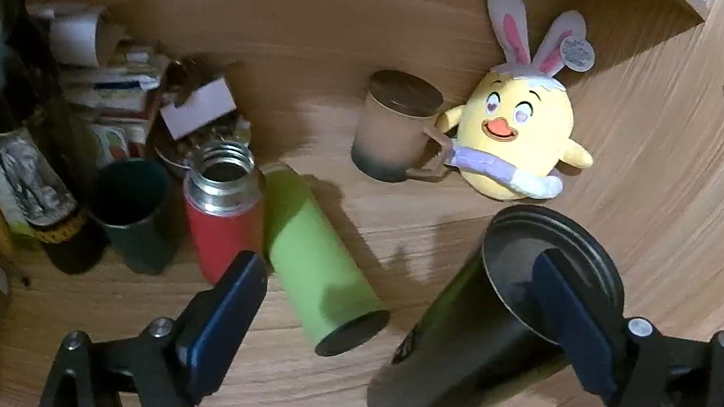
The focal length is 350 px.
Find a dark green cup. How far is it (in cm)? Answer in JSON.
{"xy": [130, 199], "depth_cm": 23.8}
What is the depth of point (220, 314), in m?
0.076
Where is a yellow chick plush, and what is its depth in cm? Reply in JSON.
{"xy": [516, 122], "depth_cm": 41.2}
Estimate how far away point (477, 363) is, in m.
0.113
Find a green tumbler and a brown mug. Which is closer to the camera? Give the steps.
Green tumbler: pixel (341, 311), depth ≈ 22.6 cm
Brown mug: pixel (401, 106), depth ≈ 37.5 cm
Comparison: 22.6 < 37.5
Closer: green tumbler
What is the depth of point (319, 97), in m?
0.426
